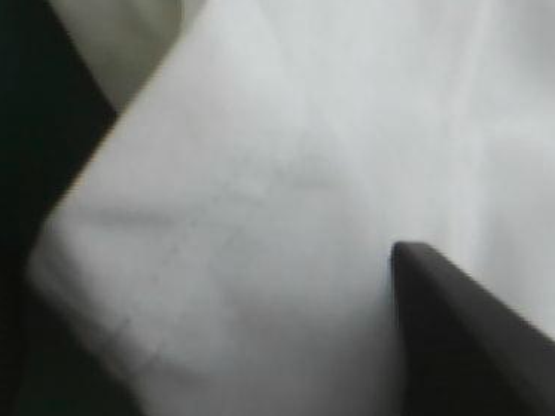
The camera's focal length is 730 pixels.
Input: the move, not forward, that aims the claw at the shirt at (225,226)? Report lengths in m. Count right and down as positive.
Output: 0.001, -0.022
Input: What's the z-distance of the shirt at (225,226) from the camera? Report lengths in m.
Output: 0.098
